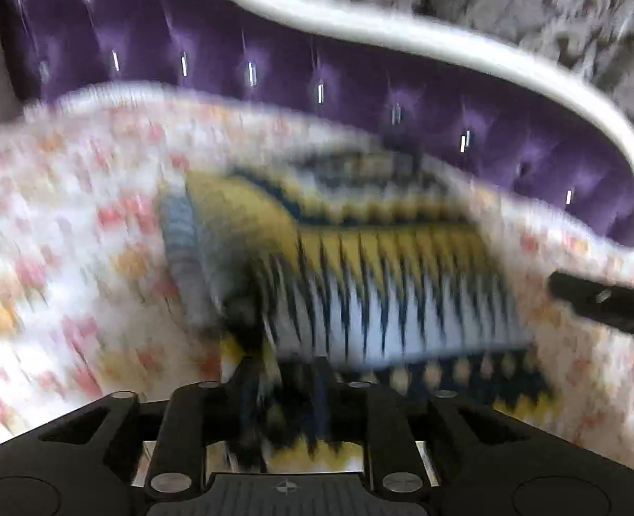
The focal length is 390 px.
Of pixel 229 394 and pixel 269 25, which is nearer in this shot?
pixel 229 394

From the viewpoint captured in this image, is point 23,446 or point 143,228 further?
point 143,228

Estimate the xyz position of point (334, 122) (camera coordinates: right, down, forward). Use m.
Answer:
(0.024, -0.171, 0.477)

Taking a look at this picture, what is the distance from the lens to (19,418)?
13.8cm

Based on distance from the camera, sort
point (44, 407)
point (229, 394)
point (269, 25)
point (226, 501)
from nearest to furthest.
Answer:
1. point (226, 501)
2. point (229, 394)
3. point (44, 407)
4. point (269, 25)

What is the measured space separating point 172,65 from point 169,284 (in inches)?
14.08

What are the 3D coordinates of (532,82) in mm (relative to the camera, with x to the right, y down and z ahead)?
(292, -236, 432)

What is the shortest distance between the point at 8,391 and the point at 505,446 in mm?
211

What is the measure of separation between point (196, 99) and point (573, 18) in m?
0.51

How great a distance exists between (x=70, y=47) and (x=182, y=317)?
1.456 feet

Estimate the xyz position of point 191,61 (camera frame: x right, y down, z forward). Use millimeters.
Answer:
(-156, -255, 444)

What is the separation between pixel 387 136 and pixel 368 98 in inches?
2.10

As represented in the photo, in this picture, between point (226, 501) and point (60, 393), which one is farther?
point (60, 393)

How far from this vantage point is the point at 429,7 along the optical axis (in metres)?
0.44

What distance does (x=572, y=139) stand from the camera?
43.7 cm

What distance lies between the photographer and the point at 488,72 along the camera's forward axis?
435 mm

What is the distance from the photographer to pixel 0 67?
0.967 ft

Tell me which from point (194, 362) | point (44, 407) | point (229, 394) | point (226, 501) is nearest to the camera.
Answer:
point (226, 501)

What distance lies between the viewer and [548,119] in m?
0.43

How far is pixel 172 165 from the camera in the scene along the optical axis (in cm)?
32.5

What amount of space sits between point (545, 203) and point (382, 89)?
0.28 meters

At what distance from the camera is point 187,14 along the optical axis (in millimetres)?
414

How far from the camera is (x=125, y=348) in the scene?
186mm
